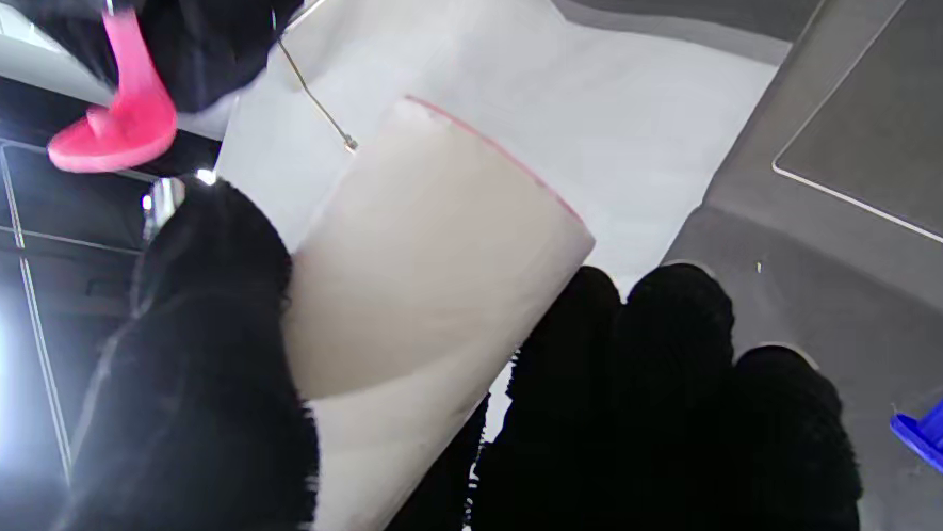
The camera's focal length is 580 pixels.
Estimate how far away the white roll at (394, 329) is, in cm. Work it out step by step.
Physical size ~ 3.8 cm
Endpoints: (294, 256), (483, 395)
Size in the image = sqrt((483 - 294)**2 + (395 - 256)**2) = 235 px
Depth = focal length * physical size / size in the image = 580 * 3.8 / 235 = 9.4 cm
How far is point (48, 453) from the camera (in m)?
2.86
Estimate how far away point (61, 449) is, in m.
2.92
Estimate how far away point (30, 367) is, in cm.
323.8
